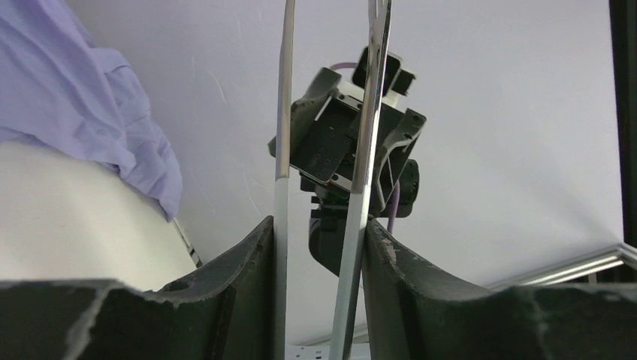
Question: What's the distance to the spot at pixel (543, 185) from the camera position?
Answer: 71.9 cm

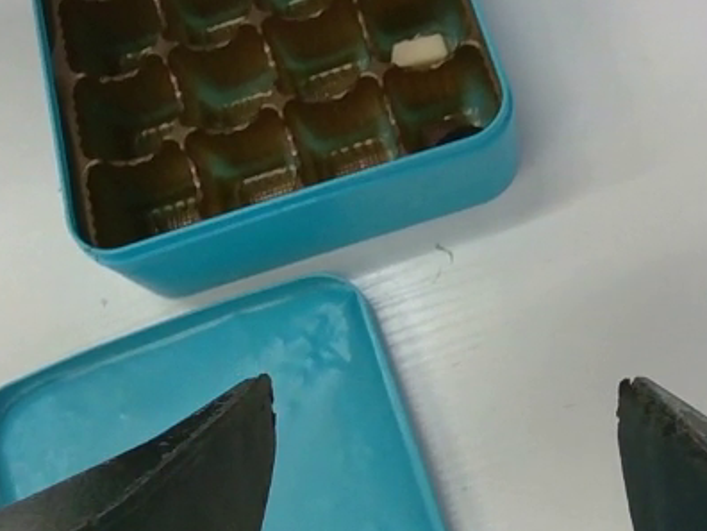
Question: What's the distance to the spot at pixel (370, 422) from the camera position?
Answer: 32.4 cm

